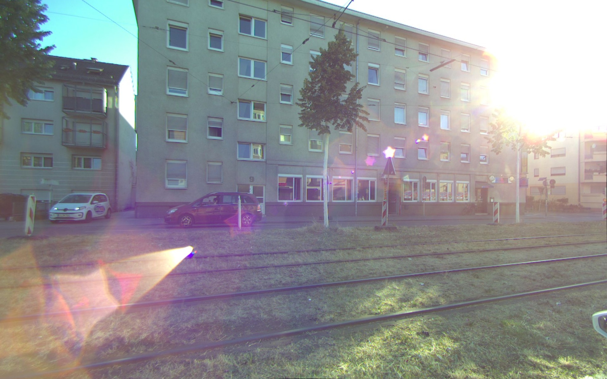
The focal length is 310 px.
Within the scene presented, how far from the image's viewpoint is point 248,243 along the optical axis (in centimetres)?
854

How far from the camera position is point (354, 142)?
929 inches

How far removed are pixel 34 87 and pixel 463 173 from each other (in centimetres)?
2983

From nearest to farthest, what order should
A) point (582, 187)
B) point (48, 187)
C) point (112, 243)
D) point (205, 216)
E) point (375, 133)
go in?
point (112, 243) → point (205, 216) → point (375, 133) → point (48, 187) → point (582, 187)

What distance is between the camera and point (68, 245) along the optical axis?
7.40 meters

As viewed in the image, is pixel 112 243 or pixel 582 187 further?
pixel 582 187

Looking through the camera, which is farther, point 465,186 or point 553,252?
point 465,186

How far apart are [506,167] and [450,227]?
901 inches

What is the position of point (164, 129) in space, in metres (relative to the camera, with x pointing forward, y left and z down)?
(18.66, 8.46, -3.63)

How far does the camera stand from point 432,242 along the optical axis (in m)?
9.43

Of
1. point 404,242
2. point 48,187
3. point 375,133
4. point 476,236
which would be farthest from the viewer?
point 48,187

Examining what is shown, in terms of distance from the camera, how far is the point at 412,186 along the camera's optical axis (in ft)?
86.9

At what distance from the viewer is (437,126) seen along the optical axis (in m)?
27.3

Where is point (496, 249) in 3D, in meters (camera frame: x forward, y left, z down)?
(8.49, -5.21, 1.51)

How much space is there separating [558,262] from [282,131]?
17.3 m

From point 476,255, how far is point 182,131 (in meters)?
17.3

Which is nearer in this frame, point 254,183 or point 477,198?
point 254,183

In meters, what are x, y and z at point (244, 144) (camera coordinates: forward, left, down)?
(25.38, 5.01, -3.74)

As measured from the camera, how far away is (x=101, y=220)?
607 inches

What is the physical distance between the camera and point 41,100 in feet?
92.3

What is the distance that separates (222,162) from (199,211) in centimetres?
623

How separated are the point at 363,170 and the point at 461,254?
16856 mm

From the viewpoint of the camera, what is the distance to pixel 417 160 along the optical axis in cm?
2635
